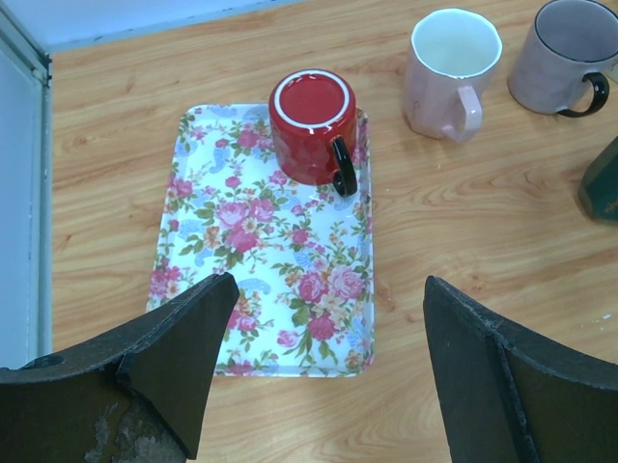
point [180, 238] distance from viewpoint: 43.8 cm
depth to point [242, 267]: 42.0 cm
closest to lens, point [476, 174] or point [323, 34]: Point [476, 174]
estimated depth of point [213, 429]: 36.7 cm
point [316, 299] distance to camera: 40.3 cm
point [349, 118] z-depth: 38.3 cm
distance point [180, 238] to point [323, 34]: 32.1 cm
